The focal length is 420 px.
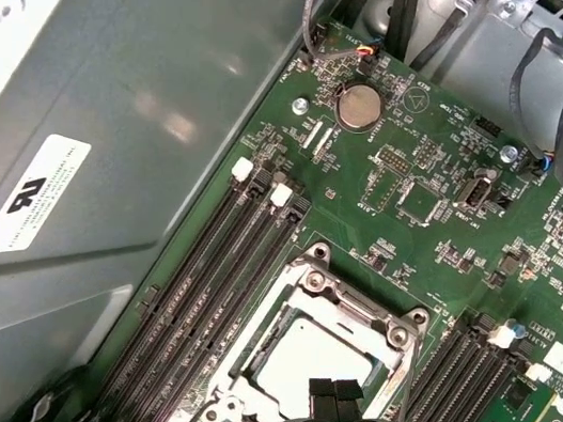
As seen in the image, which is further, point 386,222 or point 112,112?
point 386,222

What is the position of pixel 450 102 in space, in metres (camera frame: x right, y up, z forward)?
(0.080, 0.052, 0.196)

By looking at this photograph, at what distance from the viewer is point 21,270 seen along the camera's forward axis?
0.11 m

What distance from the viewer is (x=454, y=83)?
0.21 m

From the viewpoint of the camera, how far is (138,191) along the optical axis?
14.5cm

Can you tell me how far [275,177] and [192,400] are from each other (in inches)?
4.46

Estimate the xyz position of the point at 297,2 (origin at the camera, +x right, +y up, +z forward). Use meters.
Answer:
(0.007, 0.086, 0.174)

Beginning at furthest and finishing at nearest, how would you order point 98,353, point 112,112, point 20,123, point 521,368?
point 98,353 > point 521,368 > point 112,112 > point 20,123

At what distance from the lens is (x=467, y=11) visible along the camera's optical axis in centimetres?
20.6

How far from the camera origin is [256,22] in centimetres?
14.8

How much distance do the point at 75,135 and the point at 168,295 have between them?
12.0cm

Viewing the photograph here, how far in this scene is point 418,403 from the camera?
0.631 ft

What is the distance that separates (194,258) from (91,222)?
7.6cm

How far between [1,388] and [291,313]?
11.4 cm

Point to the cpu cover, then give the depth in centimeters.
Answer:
(329,277), 19.4 centimeters

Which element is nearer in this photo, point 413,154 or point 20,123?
point 20,123

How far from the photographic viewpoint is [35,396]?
0.19 meters

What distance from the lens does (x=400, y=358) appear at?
189mm
